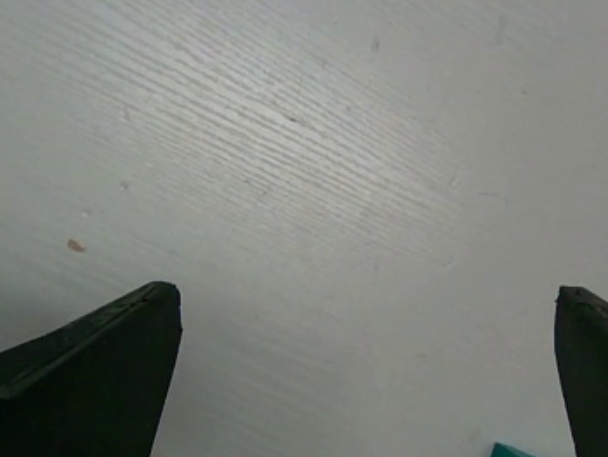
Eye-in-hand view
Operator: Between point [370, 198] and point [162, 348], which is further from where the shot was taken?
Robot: point [370, 198]
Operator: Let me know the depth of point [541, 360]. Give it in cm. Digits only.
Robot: 33.1
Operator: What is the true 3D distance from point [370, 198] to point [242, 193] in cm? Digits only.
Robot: 5.8
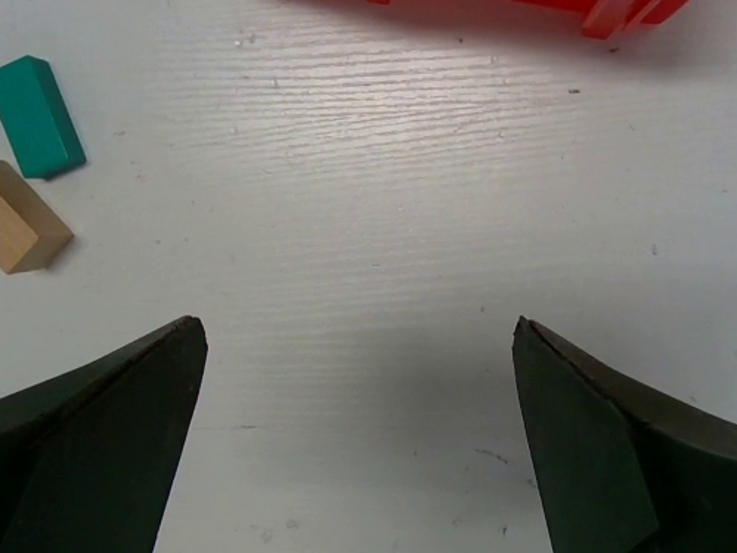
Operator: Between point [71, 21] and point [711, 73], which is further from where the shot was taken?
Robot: point [71, 21]
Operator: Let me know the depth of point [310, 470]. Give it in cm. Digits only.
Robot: 27.6
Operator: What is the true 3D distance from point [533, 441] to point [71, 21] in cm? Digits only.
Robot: 26.8
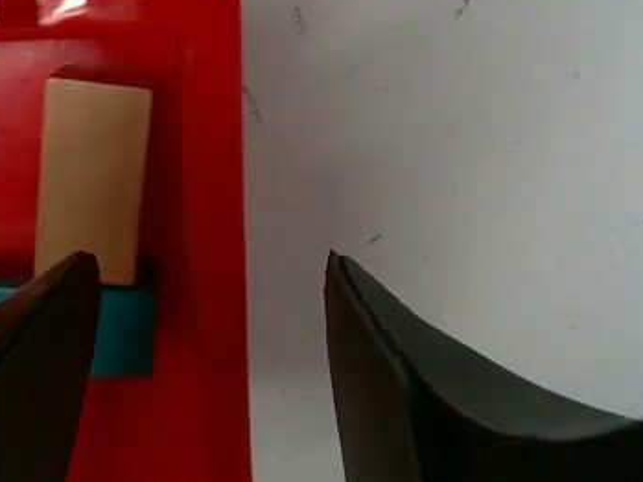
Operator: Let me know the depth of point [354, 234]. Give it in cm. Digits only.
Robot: 21.6
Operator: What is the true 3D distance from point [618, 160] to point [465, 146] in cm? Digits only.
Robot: 4.9
